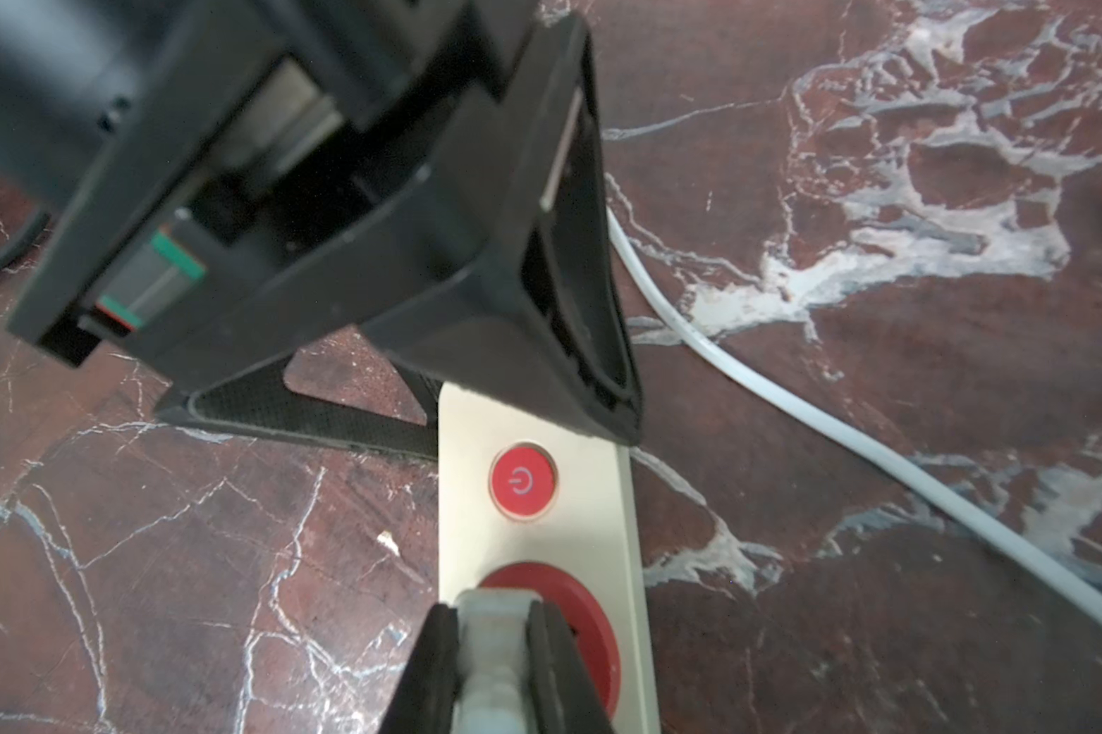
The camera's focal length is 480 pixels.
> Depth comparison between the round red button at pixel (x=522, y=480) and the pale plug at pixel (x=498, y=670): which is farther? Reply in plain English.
As for the round red button at pixel (x=522, y=480) and the pale plug at pixel (x=498, y=670), the farther away is the round red button.
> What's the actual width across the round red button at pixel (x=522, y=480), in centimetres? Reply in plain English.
Measured across, the round red button at pixel (x=522, y=480) comes to 1.6 cm.
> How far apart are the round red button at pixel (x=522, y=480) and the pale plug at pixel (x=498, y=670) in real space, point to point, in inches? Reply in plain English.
A string stretched from the round red button at pixel (x=522, y=480) to the pale plug at pixel (x=498, y=670) would measure 1.7 in.
